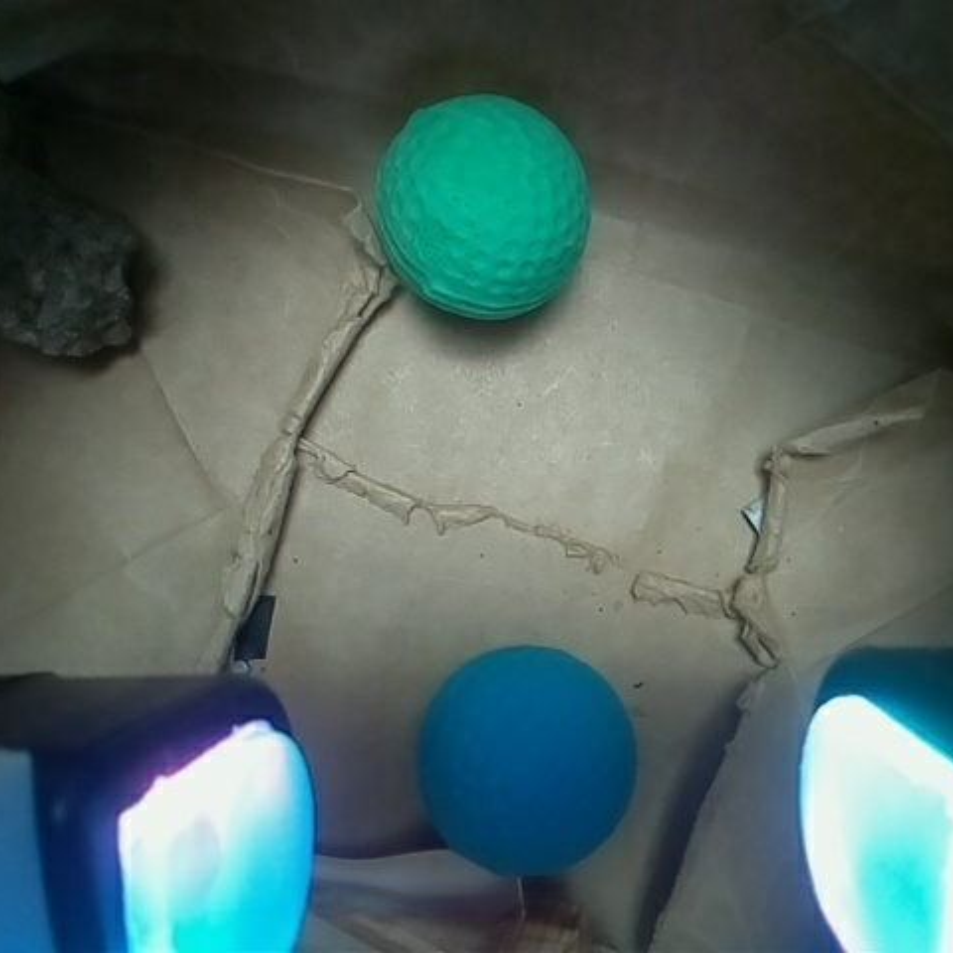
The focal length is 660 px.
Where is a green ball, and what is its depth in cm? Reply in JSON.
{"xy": [483, 193], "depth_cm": 10.9}
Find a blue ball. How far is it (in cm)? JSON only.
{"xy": [527, 739], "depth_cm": 11.4}
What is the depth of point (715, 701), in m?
0.14
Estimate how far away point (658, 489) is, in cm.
14.6
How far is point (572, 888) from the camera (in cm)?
13.8
